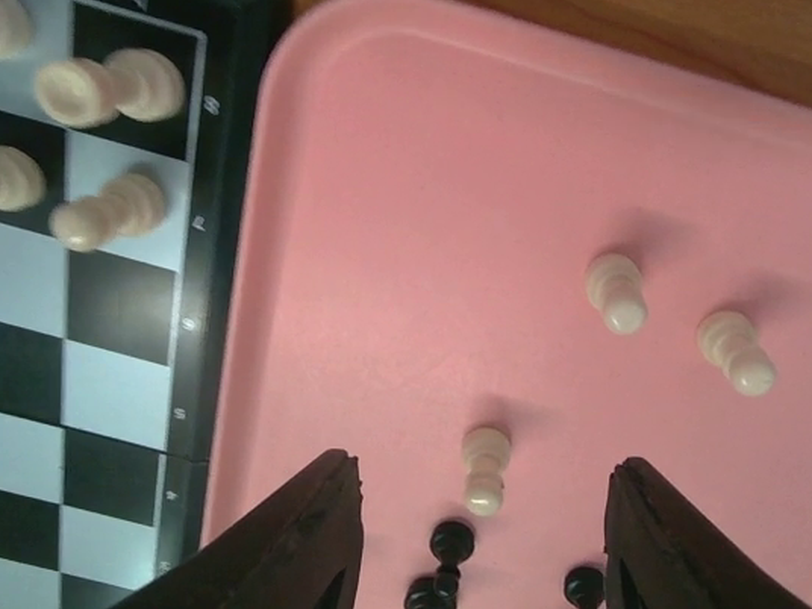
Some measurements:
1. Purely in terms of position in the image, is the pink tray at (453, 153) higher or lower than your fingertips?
higher
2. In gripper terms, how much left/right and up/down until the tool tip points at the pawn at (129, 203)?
3.6 inches left, 1.0 inches up
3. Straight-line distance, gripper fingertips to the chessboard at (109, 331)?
~5.3 inches
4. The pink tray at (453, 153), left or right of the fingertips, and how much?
0.4 inches left
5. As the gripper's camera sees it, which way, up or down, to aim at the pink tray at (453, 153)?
up
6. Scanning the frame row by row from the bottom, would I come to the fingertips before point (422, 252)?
yes
